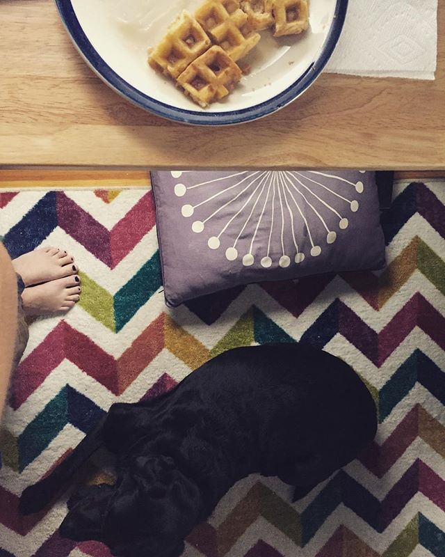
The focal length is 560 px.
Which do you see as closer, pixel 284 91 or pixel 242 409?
pixel 284 91

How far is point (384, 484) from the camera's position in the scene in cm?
131

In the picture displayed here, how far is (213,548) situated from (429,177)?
986 mm

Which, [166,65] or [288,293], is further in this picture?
[288,293]

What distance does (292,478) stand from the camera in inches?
43.9

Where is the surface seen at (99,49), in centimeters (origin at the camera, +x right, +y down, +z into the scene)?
(-13, -25, 62)

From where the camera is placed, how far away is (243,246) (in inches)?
41.9

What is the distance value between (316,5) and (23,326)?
60 centimetres

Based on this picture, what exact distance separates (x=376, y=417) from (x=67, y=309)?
2.24 feet

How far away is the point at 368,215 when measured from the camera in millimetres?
1122

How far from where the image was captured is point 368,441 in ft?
3.76

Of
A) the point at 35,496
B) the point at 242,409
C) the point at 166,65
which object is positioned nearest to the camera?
the point at 166,65

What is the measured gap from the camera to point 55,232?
4.00 ft

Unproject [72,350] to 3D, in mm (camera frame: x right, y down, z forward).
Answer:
(-326, 157, 1227)

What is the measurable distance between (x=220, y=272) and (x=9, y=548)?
0.76 m

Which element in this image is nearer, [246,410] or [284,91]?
[284,91]

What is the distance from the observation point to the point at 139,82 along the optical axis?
2.08ft

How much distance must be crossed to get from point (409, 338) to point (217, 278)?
0.53m

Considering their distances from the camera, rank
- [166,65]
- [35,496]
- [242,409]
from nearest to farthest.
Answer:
1. [166,65]
2. [242,409]
3. [35,496]

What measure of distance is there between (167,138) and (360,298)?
79cm

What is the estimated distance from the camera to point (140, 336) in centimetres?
125

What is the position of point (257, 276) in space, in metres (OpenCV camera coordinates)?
(0.07, 0.00, 1.11)

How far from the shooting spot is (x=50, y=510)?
3.97 feet
